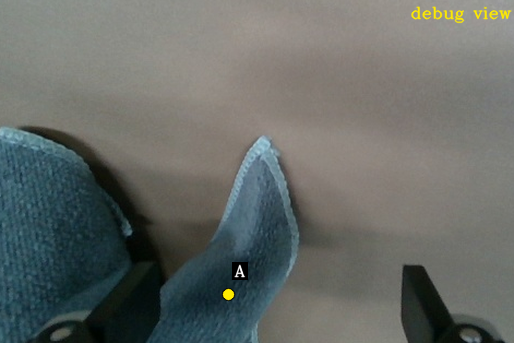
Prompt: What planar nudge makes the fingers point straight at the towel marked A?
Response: 22 mm to the left; 8 mm down

